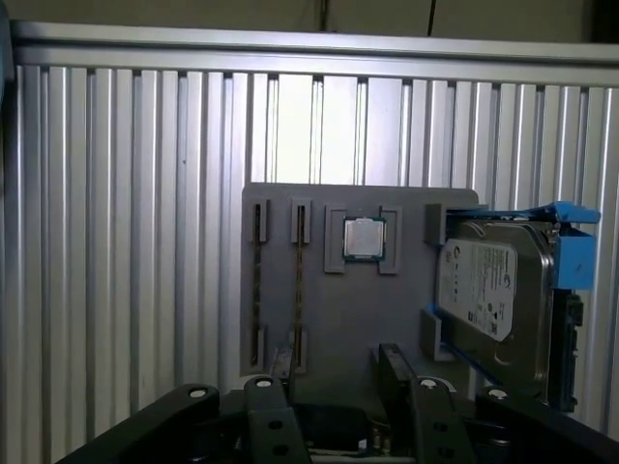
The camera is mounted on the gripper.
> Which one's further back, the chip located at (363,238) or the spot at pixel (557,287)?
The chip located at (363,238).
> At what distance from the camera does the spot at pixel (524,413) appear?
9.6 cm.
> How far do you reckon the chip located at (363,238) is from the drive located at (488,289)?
10.9 cm.
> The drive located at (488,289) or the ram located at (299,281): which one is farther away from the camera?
The ram.
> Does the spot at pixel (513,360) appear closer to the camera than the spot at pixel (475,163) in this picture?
Yes.
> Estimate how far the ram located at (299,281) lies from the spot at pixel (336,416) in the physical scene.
11.1 cm.
